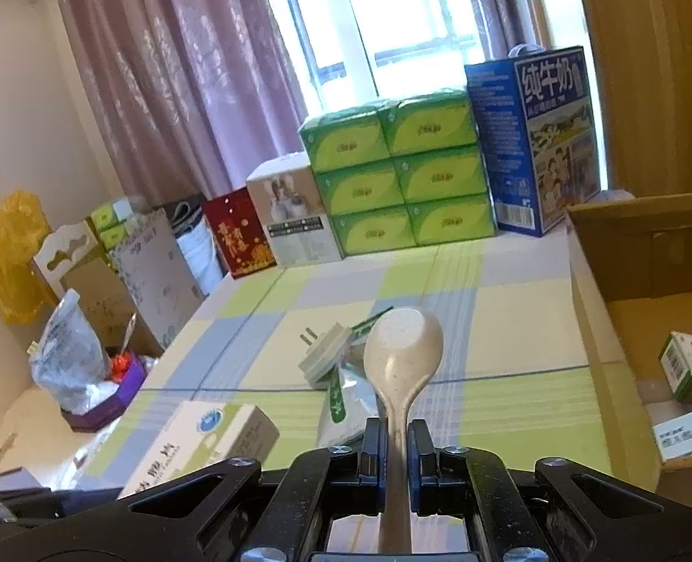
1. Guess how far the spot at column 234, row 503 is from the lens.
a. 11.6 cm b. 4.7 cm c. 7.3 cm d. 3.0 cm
c. 7.3 cm
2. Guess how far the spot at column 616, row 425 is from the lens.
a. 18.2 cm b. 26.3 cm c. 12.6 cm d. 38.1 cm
b. 26.3 cm
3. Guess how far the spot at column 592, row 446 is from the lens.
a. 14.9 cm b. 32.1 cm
b. 32.1 cm
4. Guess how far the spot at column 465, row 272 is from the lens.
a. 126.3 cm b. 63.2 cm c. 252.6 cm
b. 63.2 cm
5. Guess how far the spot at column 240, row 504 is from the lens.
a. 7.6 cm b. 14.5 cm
a. 7.6 cm
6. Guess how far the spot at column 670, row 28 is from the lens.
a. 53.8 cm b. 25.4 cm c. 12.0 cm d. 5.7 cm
a. 53.8 cm
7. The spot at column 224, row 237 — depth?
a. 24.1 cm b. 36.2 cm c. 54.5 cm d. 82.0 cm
d. 82.0 cm
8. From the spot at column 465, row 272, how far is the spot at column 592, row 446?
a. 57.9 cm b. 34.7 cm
b. 34.7 cm
